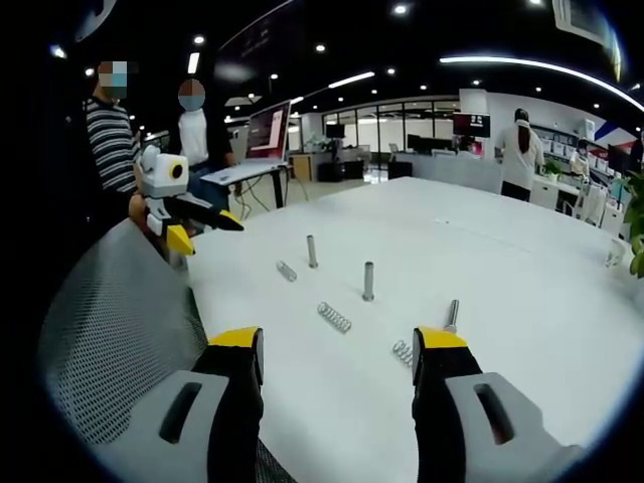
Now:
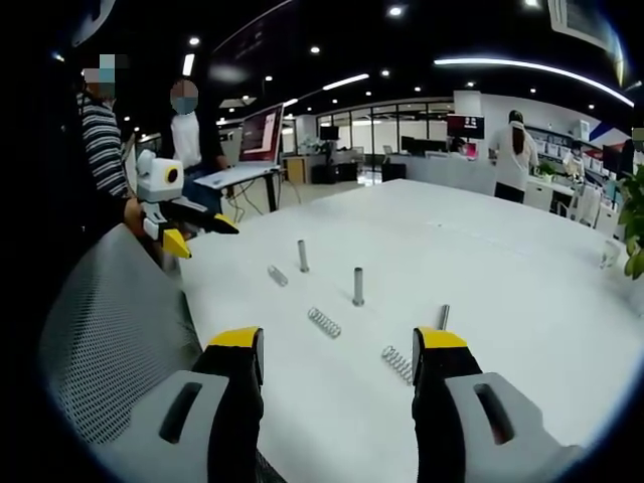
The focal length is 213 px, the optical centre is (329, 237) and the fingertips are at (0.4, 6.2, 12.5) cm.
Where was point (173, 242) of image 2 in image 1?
[177, 238]
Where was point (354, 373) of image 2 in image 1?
[364, 369]
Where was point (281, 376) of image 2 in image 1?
[284, 374]
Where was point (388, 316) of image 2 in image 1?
[397, 311]
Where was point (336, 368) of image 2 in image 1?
[345, 364]
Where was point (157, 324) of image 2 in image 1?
[163, 320]
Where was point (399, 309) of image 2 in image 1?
[408, 304]
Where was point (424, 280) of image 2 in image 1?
[432, 275]
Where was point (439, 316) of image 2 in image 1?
[449, 310]
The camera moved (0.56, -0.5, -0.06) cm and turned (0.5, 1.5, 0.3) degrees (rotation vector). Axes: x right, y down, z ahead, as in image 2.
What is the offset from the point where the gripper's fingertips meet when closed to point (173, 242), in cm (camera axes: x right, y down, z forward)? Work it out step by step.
Match in image 1: (177, 238)
Lens distortion: too large to triangulate
Estimated depth: about 22.8 cm
Right of the camera: about -20.8 cm
Down from the camera: about 0.6 cm
Offset = (right, down, depth) - fingertips = (-20.8, 0.6, 22.8) - (0.4, 6.2, 12.5) = (-21.2, -5.6, 10.3) cm
Between the fingers? no
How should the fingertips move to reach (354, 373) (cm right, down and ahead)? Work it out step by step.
Match in image 1: (364, 369)
Lens distortion: too large to triangulate
Estimated depth: about 19.2 cm
Right of the camera: about 2.6 cm
Down from the camera: about 14.5 cm
Offset = (right, down, depth) - fingertips = (2.6, 14.5, 19.2) - (0.4, 6.2, 12.5) = (2.2, 8.3, 6.7) cm
Between the fingers? no
